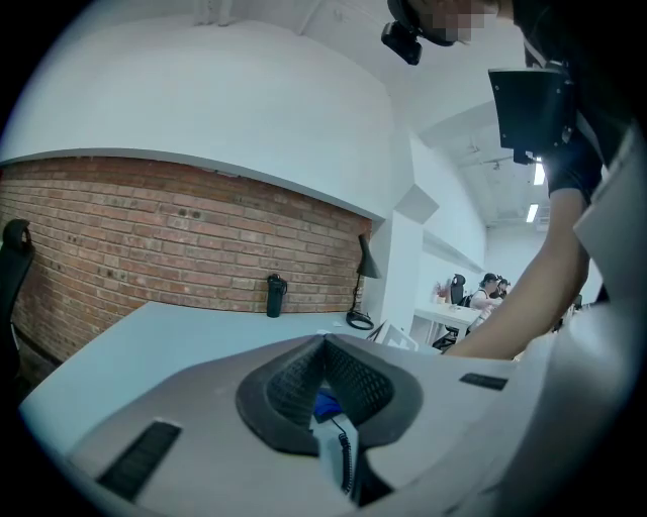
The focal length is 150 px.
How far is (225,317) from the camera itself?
0.590m

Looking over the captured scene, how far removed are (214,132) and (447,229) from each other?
6.834ft

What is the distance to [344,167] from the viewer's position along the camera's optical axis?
78.9 cm

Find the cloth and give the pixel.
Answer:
(327, 408)

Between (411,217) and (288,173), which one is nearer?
(288,173)

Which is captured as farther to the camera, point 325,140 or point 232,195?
point 325,140

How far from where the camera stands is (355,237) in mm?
1029

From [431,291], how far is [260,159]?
6.778 ft

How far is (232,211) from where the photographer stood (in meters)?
0.658

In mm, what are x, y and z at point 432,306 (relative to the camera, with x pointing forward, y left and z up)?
(1385, -1152, -523)

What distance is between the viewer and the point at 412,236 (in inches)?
41.19

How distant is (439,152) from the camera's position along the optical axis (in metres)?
1.151

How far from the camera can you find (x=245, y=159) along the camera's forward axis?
551 mm

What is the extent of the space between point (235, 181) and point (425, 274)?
6.153 feet

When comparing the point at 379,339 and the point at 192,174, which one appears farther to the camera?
the point at 192,174

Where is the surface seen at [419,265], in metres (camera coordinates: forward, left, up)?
(1.077, -0.742, -0.060)

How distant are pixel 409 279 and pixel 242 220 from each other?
3.743ft

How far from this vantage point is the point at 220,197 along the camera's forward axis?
628 mm

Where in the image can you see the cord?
[346,455]
